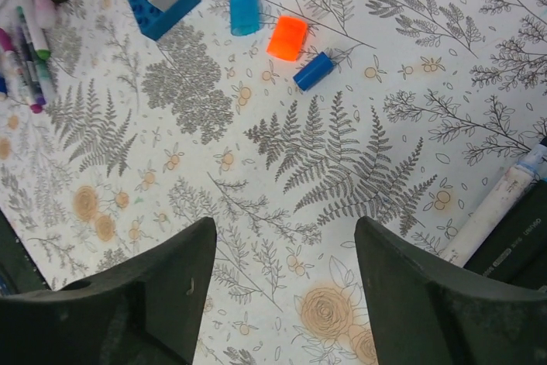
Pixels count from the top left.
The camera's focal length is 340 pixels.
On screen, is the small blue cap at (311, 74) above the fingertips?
Yep.
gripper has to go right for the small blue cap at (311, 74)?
Yep.
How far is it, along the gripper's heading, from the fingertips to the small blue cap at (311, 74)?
5.9 in.
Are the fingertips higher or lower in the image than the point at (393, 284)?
Higher.
